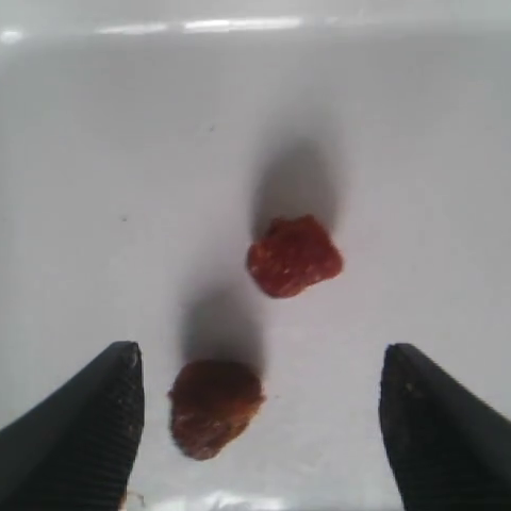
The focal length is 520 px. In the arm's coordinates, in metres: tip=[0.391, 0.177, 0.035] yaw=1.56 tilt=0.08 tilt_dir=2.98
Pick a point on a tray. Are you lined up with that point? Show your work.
Tray: pixel (112, 144)
Where the gripper would land: (255, 289)
Error right in the image ≈ -0.043 m
Error up in the image ≈ 0.046 m
Image right, in the arm's axes = (cos(yaw), sin(yaw)) = (cos(1.56), sin(1.56)) = (0.011, 1.000)
Image up, in the arm's axes = (-sin(yaw), cos(yaw)) = (-1.000, 0.011)
Move = error right × image right + error up × image up = -0.043 × (0.011, 1.000) + 0.046 × (-1.000, 0.011) = (-0.046, -0.042) m
Goal = tip + move = (0.391, 0.177) + (-0.046, -0.042) = (0.345, 0.135) m
Length of the move = √((-0.046)² + (-0.042)²) = 0.062 m
Lined up (within 0.02 m)? 0.062 ≥ 0.02, so no
